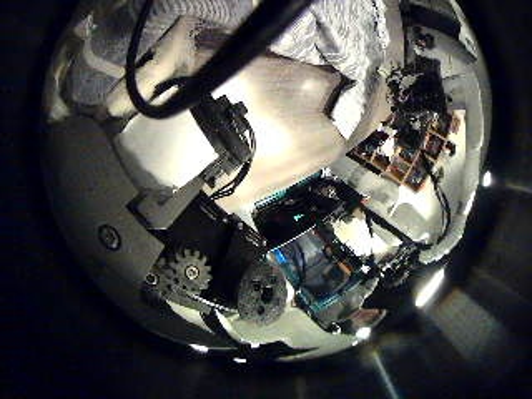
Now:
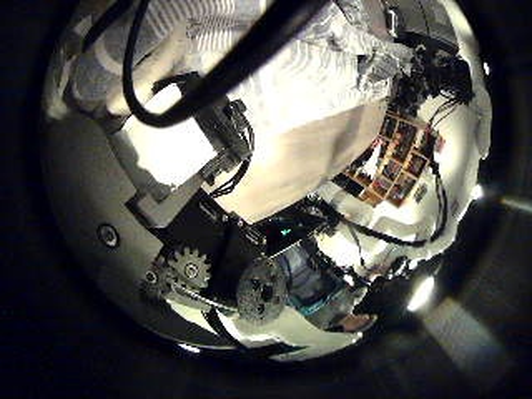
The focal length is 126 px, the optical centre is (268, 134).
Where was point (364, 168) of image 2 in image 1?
[382, 149]
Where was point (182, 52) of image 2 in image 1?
moved
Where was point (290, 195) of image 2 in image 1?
[298, 168]
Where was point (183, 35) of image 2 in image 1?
moved
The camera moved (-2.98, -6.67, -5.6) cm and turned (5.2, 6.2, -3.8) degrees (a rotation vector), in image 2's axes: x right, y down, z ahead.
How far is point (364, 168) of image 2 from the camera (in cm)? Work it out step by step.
In image 1: (382, 149)
Lens distortion: too large to triangulate
Estimated depth ≈ 136.8 cm
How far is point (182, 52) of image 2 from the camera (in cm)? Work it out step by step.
In image 1: it moved, so can't triangulate
Estimated depth ≈ 10.9 cm
